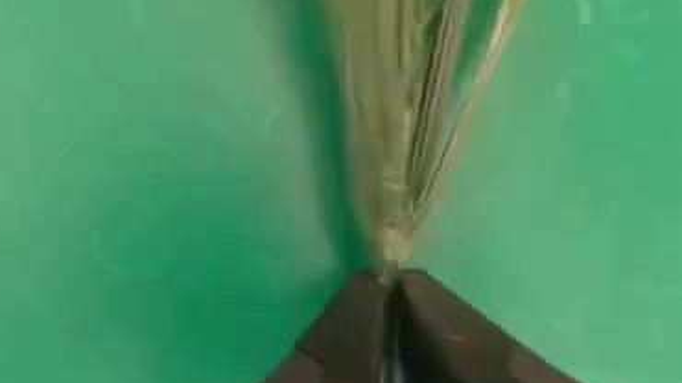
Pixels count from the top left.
Estimate, in the real 3D scene, the distance from the surface at (211, 291) to the surface at (493, 122). Use cm. Reply in plain English.
Roughly 5.7 cm.
Which one is more distant from the lens: the surface at (465, 326) or the surface at (211, 291)? Reply in plain English.
Probably the surface at (211, 291).
Determine the distance from the surface at (301, 81) to the surface at (192, 245). Use cm. Reply in plain English.
Straight line: 3.4 cm.
From this vantage point, how far off is the surface at (104, 177)? Use cm. Reply in plain English.
The camera is 9.8 cm from the surface at (104, 177).
Is the surface at (493, 122) out past 6.6 cm from the camera?
yep
How much distance lies between the surface at (222, 85) and the surface at (104, 177), point to point? Use cm. Reply in plain English.
Close to 2.5 cm.
distance camera the surface at (301, 81)
Use cm. Reply in plain English.
About 10.2 cm.
